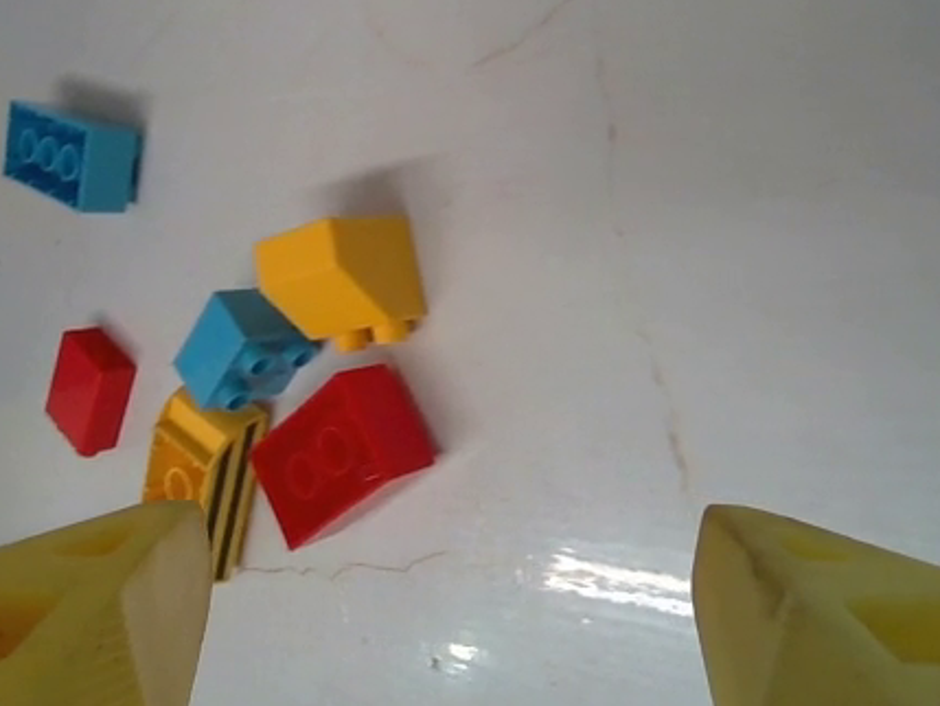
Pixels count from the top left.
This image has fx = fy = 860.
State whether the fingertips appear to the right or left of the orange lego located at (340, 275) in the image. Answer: right
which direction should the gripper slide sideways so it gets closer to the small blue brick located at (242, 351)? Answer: left
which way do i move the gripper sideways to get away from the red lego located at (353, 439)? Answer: right
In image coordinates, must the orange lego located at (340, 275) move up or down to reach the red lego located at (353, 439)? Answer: down
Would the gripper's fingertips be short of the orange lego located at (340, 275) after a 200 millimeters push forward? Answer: no
